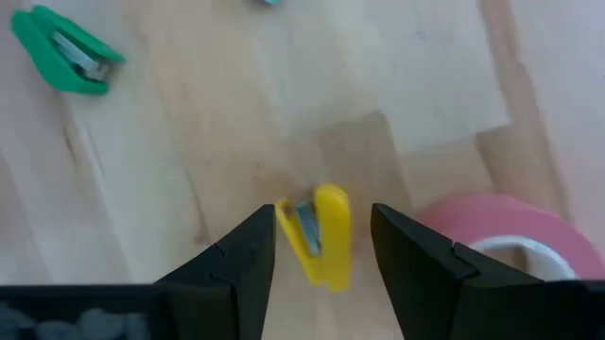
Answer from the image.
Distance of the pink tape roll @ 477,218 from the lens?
Approx. 10.6 cm
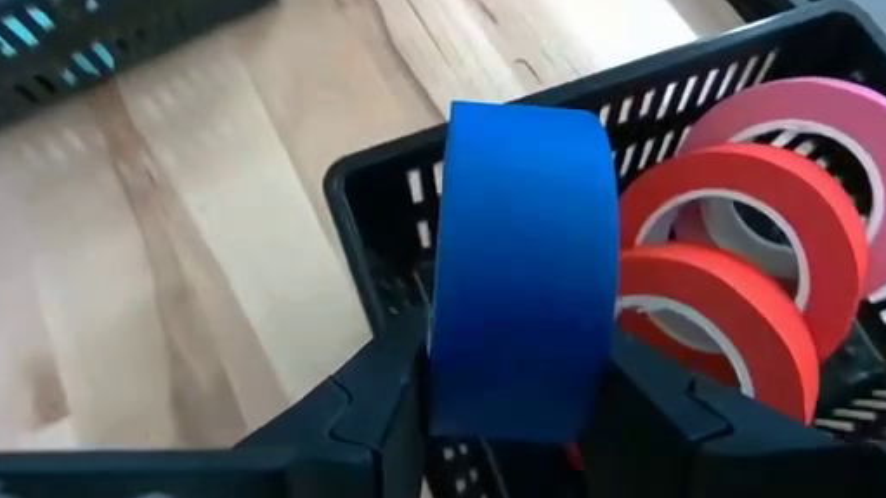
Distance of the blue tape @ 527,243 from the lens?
Approx. 7.9 cm
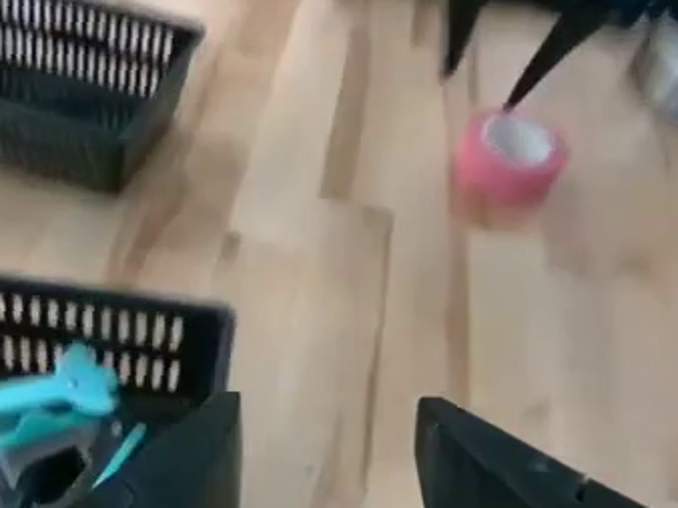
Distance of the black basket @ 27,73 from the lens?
Approx. 40.2 cm
